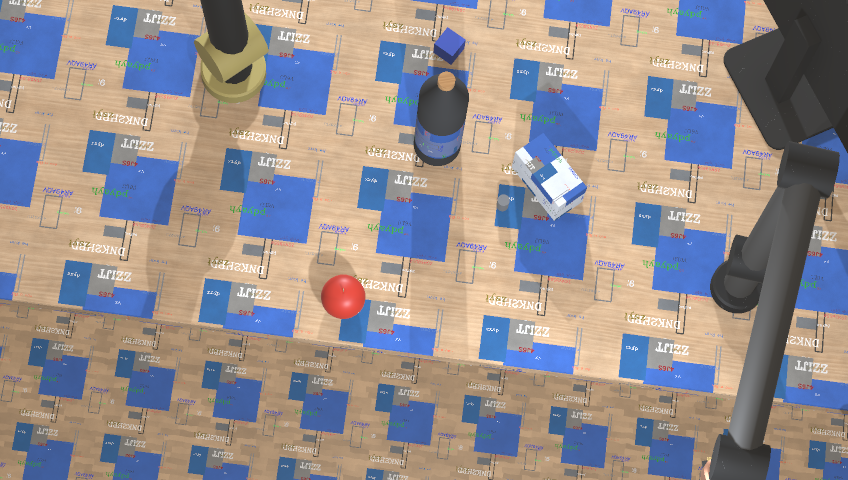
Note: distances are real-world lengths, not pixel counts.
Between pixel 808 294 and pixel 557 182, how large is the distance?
505 millimetres

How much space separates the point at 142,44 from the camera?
4099 millimetres

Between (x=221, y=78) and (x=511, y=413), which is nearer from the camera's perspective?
(x=221, y=78)

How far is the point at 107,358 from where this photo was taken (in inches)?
186.66

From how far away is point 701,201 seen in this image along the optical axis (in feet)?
13.296

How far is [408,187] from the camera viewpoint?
13.237ft

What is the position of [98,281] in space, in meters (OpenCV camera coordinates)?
(-0.586, 0.075, 3.951)

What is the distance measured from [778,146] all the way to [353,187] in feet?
2.608

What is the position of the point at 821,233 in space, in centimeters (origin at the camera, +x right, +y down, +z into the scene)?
(73.3, -1.2, 404.4)

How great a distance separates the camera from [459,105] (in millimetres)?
3821

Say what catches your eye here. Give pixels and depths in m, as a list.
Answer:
- monitor [796, 72]: 3.970 m
- bottle [440, 119]: 3.829 m

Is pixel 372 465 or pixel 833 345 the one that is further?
pixel 372 465

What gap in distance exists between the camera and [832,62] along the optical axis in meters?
3.854

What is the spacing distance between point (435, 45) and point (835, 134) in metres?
0.767

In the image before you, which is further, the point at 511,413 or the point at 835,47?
the point at 511,413

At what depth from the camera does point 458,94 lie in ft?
12.493

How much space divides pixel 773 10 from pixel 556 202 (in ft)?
1.767

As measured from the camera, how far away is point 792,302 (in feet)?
11.152
